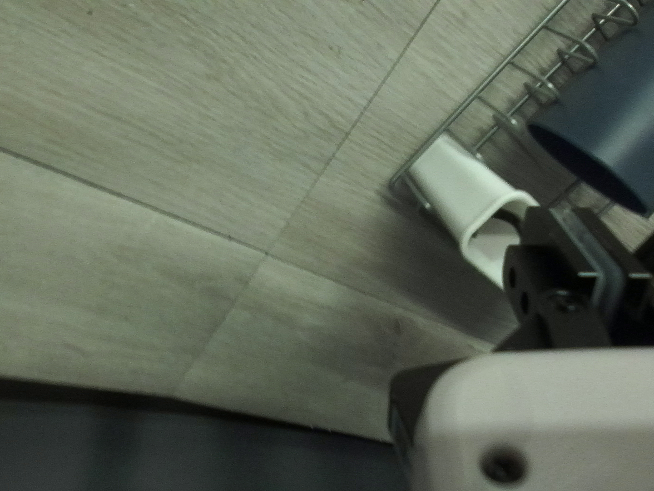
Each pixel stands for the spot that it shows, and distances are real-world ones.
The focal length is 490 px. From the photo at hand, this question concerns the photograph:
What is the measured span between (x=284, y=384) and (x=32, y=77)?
0.927ft

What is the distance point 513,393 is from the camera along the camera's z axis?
2.85 inches

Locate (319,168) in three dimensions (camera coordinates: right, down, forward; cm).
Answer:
(-0.4, -4.9, 31.4)

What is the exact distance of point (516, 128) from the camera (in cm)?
32.4

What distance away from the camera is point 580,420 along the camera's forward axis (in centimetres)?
6.7

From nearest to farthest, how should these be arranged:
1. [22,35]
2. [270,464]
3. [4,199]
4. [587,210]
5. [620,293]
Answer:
[620,293], [587,210], [22,35], [4,199], [270,464]

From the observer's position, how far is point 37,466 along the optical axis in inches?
16.28

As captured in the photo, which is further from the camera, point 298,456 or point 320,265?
point 298,456

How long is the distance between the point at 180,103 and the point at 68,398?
24.9cm

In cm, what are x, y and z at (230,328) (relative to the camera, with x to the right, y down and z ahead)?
(-7.2, 6.2, 37.3)

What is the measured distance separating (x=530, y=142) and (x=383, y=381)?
24.2 centimetres

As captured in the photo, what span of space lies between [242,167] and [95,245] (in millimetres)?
104

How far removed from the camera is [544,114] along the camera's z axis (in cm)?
26.4

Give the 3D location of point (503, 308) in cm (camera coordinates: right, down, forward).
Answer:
(15.6, 5.5, 42.2)

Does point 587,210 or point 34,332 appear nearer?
point 587,210

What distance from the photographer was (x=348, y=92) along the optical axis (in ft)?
0.95

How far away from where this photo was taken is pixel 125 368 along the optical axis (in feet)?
1.23

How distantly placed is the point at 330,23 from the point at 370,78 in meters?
0.04

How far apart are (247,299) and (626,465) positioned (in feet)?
1.03

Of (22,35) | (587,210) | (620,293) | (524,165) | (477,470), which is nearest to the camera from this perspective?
(477,470)

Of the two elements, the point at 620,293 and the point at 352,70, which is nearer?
the point at 620,293

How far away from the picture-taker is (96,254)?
1.044 ft

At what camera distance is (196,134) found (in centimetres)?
28.7
